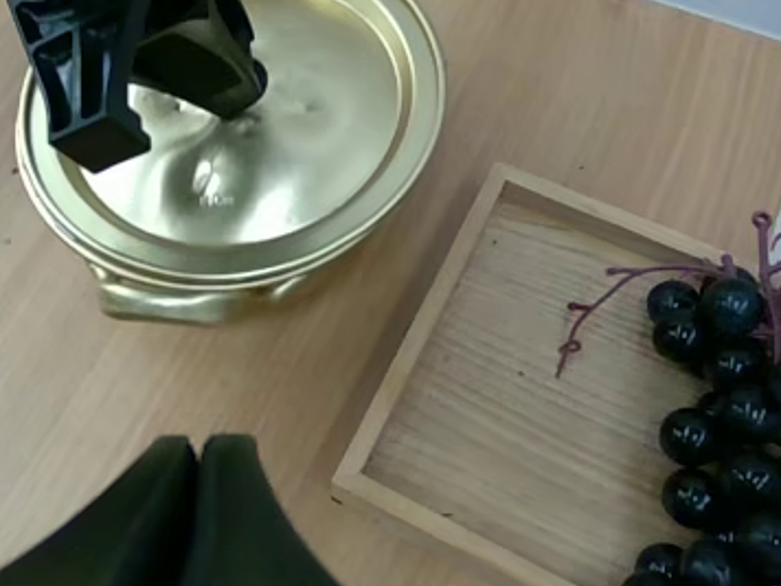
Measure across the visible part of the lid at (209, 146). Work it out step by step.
True size ≈ 17.1 cm
Edge pixels: (73, 246), (410, 0)
Size in the image = √((410 - 73)² + (246 - 0)²) = 417 px
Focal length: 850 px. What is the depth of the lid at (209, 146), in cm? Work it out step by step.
Distance = focal length · true size / size in the image = 850 · 17.1 / 417 = 34.9 cm
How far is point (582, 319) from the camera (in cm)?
35.3
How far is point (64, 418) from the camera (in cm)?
35.6
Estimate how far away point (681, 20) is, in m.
0.440
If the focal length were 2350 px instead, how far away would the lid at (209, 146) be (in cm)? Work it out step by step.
Distance = focal length · true size / size in the image = 2350 · 17.1 / 417 = 96.4 cm
